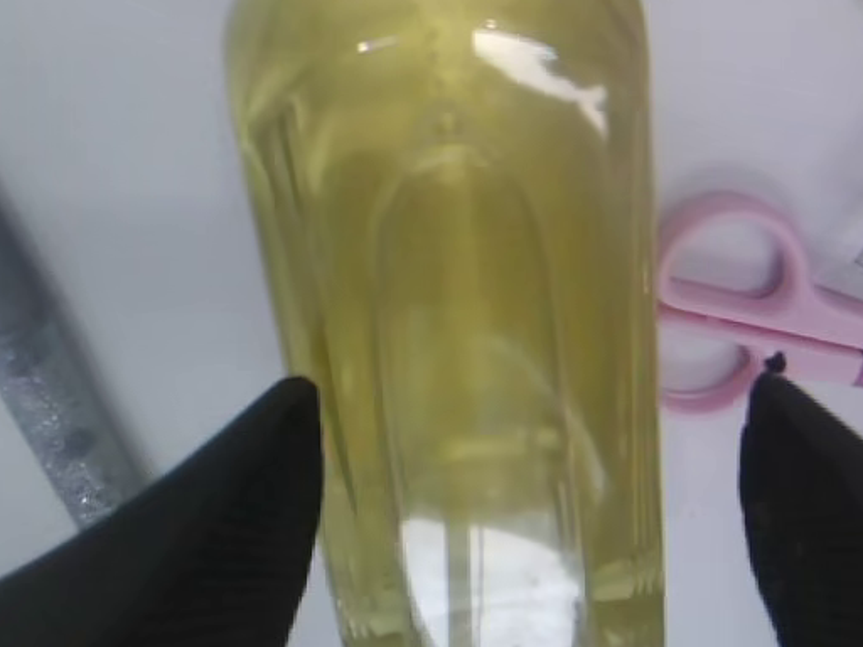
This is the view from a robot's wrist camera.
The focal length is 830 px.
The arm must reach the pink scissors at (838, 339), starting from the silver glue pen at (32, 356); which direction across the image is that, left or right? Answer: right
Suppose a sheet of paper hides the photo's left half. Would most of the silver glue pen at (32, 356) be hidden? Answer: yes
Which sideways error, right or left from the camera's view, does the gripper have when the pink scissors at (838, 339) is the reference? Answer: left
